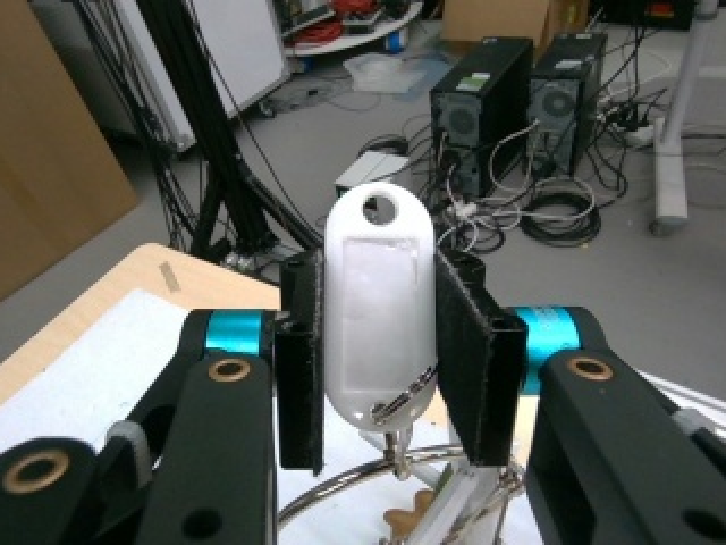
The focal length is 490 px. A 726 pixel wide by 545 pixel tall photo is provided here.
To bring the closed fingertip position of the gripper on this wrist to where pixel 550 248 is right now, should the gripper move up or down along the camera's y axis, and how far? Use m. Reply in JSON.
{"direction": "up", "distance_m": 0.073}

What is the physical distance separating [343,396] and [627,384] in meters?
0.05

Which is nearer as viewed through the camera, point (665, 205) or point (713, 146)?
point (665, 205)

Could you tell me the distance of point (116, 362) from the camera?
0.49 meters

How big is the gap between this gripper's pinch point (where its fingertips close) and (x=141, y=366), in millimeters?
440

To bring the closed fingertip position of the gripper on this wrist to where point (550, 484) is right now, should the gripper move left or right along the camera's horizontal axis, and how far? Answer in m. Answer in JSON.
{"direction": "right", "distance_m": 0.026}

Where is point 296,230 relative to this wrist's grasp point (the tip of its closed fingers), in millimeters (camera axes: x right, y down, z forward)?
(-203, -132, 1359)

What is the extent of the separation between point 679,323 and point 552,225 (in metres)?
0.42

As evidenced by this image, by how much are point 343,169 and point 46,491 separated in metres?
1.92

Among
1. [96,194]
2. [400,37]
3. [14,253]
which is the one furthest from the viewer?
[400,37]

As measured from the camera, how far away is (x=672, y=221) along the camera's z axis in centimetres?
132.1

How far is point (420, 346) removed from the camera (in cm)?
9.8

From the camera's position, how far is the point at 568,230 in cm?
143.5

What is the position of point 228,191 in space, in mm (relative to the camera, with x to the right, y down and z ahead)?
(-395, -235, 1415)

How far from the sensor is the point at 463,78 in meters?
1.45

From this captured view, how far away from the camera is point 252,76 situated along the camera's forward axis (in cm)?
223.5

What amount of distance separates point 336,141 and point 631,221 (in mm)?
1149

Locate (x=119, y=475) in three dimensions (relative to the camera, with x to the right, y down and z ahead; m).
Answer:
(-0.030, 0.025, 0.058)

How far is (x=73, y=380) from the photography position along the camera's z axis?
19.03 inches

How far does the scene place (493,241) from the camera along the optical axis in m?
1.46

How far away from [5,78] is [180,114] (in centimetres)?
61.0

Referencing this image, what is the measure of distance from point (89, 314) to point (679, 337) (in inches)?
46.58

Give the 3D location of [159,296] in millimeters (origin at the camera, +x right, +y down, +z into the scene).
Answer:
(-242, 28, 570)

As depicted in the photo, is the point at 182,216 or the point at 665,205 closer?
the point at 182,216

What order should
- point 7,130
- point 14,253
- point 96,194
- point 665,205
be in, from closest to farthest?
point 665,205, point 7,130, point 14,253, point 96,194

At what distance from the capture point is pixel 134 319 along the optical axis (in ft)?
1.75
